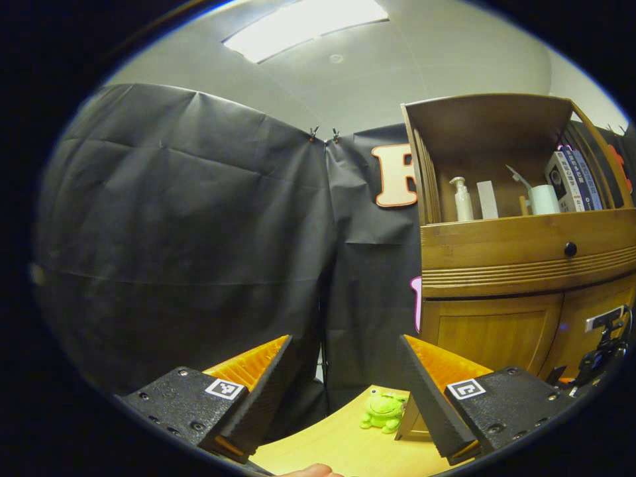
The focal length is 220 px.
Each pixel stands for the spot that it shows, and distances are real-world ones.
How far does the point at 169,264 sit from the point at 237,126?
46.4 centimetres

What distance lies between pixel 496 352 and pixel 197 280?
1.990 ft

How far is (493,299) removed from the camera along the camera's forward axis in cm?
23.8

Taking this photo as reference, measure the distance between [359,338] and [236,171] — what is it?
32.23 inches

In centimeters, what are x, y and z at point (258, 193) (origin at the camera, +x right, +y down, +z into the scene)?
(-16.9, -14.3, 56.9)

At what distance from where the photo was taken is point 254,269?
1.724 ft

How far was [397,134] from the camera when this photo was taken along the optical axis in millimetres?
777

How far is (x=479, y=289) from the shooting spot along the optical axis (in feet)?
0.833

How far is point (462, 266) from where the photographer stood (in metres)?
0.279

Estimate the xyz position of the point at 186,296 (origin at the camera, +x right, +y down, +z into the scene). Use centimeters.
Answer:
(-28.5, 13.5, 37.4)

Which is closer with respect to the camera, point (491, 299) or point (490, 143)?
point (491, 299)

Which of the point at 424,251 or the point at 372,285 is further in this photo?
the point at 372,285

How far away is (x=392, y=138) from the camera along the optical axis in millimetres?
785

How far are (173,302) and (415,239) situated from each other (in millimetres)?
794

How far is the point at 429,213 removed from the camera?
0.420 metres

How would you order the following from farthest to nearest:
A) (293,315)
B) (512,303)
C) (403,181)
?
1. (403,181)
2. (293,315)
3. (512,303)

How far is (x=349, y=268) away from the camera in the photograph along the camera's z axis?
797 millimetres
